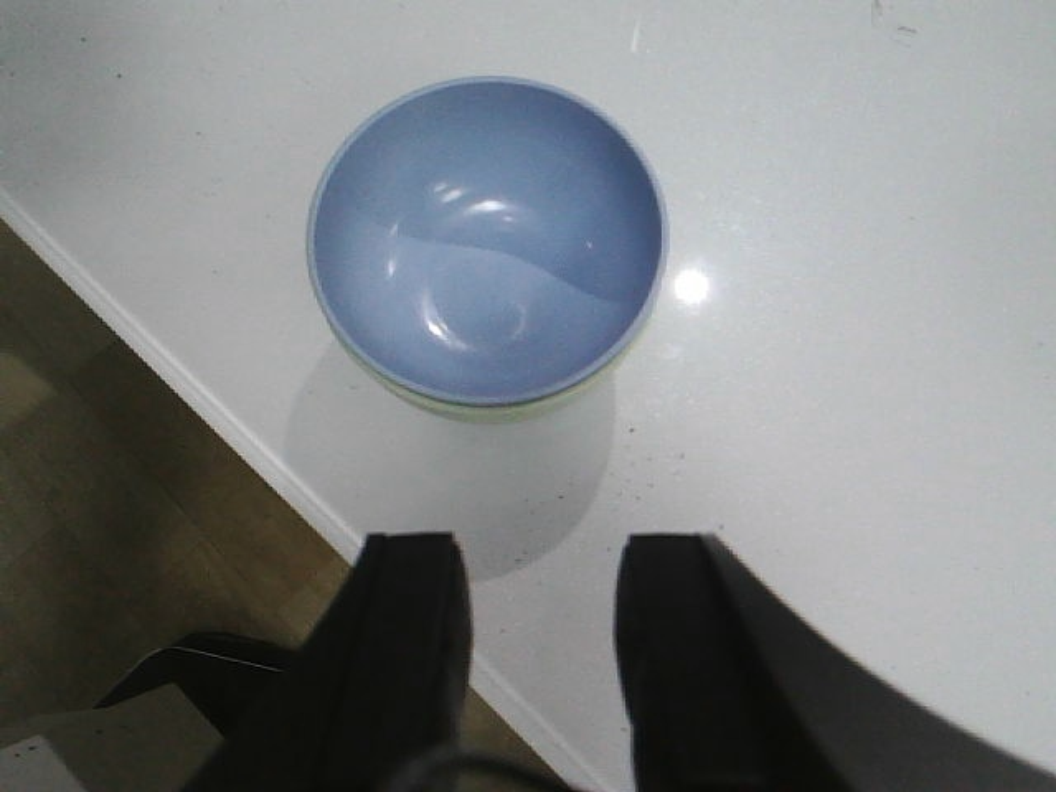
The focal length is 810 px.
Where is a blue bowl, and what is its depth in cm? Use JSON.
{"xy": [485, 230], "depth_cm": 35.9}
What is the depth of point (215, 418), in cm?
35.1
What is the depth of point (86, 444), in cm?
112.7
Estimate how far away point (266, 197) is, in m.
0.400
